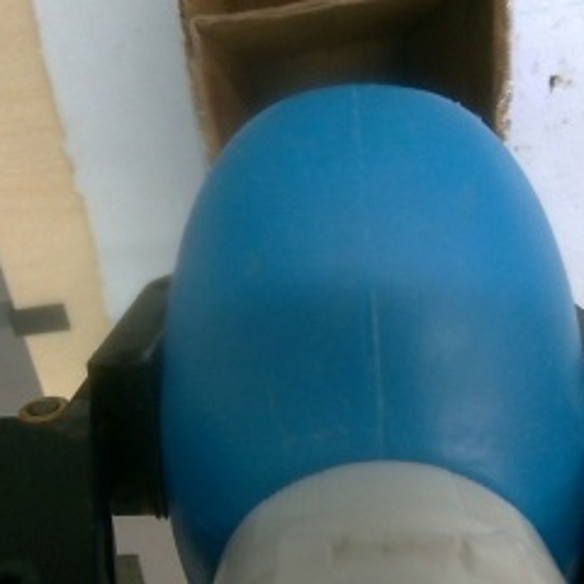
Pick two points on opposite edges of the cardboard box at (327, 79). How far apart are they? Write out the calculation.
Real span ≈ 9.9 cm
Edges: (193, 79), (504, 79)
Span in the image = 504 − 193 = 311 px
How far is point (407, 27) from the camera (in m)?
0.280
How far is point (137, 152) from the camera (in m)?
0.344
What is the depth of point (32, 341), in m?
0.404
